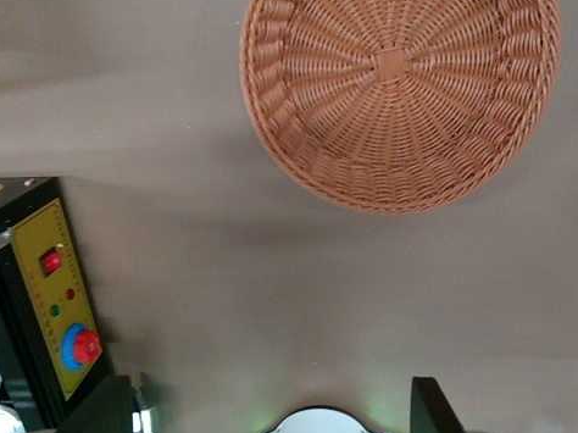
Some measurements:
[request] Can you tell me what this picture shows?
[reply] A round wicker basket sits on a plain greyish surface, with a black and yellow control box at the left and dark gripper parts and a white rounded object along the bottom edge.
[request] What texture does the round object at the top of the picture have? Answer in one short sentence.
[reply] It has a woven wicker texture with strands spreading out from the centre.
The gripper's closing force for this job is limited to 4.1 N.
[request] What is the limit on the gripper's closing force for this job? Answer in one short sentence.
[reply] The closing force is limited to 4.1 N.
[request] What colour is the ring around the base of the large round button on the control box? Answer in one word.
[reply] Blue
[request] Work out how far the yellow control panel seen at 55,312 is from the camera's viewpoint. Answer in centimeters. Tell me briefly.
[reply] 57.1 cm, roughly.
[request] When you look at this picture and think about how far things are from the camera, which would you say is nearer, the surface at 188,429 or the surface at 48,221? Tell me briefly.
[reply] The surface at 48,221 is closer.
